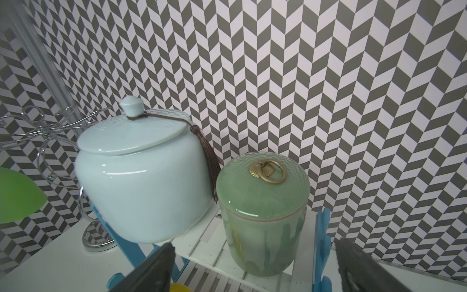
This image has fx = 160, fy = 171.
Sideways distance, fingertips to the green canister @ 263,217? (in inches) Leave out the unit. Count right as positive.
0.3
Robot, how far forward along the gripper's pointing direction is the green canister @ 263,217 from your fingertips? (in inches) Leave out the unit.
0.8
